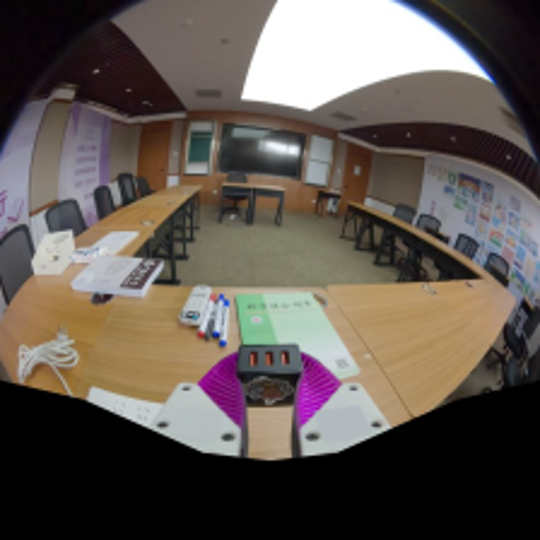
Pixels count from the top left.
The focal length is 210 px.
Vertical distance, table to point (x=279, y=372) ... 0.214 meters
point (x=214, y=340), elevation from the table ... 0.000 meters
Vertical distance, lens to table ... 0.309 meters
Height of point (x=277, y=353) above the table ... 0.215 meters
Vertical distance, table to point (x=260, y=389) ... 0.199 meters
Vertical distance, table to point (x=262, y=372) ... 0.213 meters
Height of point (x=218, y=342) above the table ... 0.000 meters
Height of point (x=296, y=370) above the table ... 0.215 meters
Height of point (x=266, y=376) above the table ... 0.209 meters
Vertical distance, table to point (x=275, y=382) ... 0.205 meters
